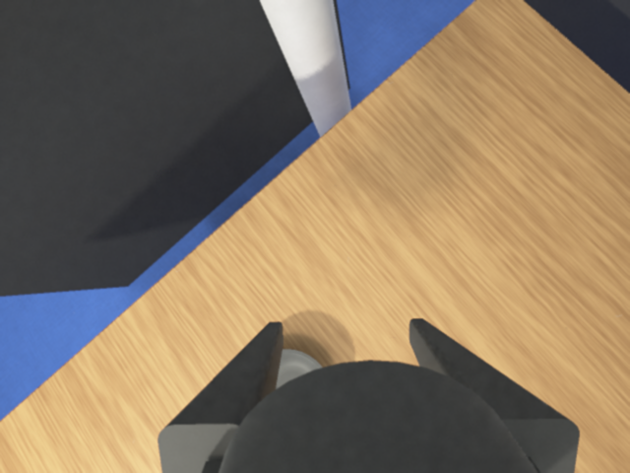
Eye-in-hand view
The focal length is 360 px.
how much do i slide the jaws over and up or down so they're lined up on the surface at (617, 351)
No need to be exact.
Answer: right: 10in, then down: 3in
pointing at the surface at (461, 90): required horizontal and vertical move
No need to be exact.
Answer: right: 5in, then up: 6in
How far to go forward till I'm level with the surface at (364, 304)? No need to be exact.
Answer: approx. 7in
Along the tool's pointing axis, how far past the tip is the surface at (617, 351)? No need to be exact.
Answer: approx. 5in
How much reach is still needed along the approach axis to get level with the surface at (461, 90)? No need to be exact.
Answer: approx. 9in
